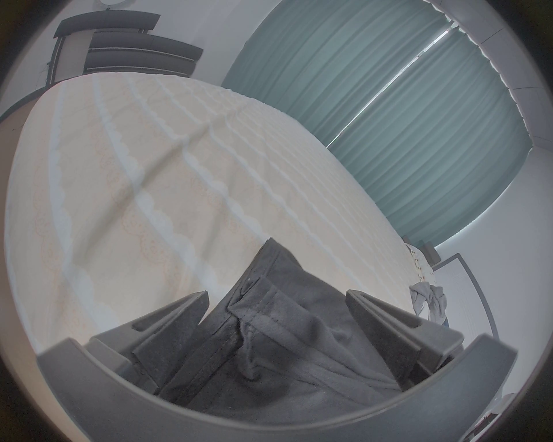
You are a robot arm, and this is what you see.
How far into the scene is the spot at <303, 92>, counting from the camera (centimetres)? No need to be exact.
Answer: 122 centimetres
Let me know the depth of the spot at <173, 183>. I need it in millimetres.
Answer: 128 millimetres
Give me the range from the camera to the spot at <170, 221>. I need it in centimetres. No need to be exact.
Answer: 11 centimetres
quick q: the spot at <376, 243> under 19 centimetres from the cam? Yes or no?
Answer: no
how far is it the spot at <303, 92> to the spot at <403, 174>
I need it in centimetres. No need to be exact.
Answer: 130 centimetres
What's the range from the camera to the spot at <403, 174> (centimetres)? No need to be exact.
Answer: 114 centimetres
